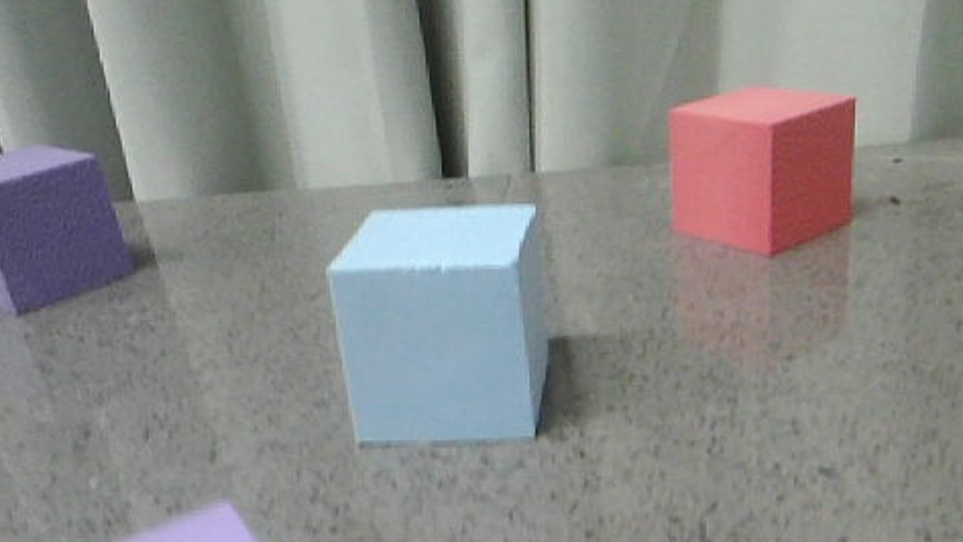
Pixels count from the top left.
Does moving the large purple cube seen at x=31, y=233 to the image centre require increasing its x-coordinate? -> yes
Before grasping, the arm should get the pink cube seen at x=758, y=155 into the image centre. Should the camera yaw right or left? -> right
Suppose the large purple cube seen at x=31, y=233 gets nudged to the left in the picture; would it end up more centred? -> no
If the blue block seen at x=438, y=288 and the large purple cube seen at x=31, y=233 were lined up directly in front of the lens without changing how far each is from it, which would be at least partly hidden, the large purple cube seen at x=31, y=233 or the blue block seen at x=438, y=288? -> the large purple cube
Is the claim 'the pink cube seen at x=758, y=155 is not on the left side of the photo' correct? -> yes
